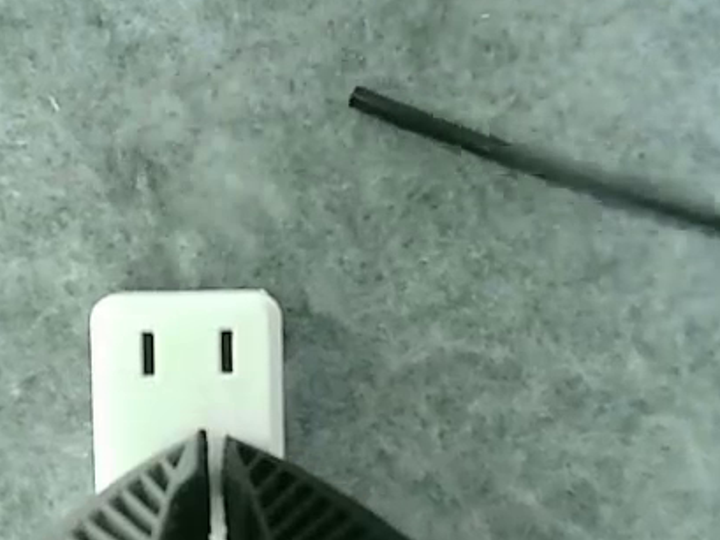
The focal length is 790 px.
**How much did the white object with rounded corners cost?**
Can't tell from the photo.

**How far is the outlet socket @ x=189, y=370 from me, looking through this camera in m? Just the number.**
0.13

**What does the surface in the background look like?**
Mottled grey-green, like stone.

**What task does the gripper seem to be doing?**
Possibly handling a white outlet block.

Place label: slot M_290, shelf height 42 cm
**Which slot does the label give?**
The label gives slot M_290.

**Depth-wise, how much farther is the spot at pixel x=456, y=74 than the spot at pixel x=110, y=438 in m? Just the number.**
0.02

